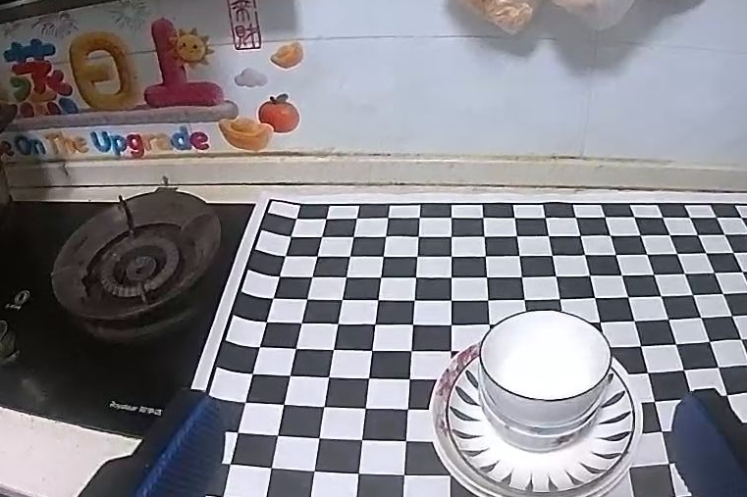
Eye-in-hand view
Q: I'm curious how wide the white bowl at (541, 361) is.
A: 108 mm
Q: How far is the white bowl at (541, 361) to the patterned plate at (558, 480)?
A: 121 mm
Q: how far away is the patterned plate at (558, 480) from the camera in this shot
A: 511 mm
Q: the depth at the white bowl at (541, 361)?
A: 503 mm
